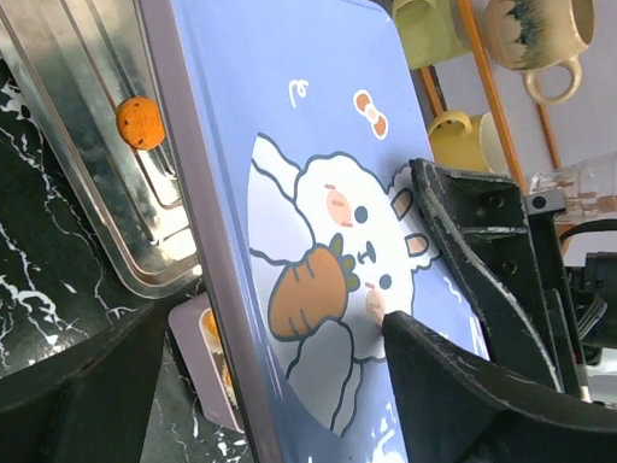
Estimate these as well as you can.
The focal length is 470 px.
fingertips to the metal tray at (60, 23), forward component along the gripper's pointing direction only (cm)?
28.6 centimetres along the approach axis.
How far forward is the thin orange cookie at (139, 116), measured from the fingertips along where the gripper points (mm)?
Roughly 258 millimetres ahead of the tips.
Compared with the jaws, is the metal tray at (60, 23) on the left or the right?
That's left.
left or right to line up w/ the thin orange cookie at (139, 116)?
Hmm, left.
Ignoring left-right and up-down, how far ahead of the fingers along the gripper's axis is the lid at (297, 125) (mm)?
Roughly 35 millimetres.
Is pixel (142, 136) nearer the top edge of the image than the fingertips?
Yes.
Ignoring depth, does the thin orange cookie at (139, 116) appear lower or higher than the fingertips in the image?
In the image, the thin orange cookie at (139, 116) appears higher than the fingertips.
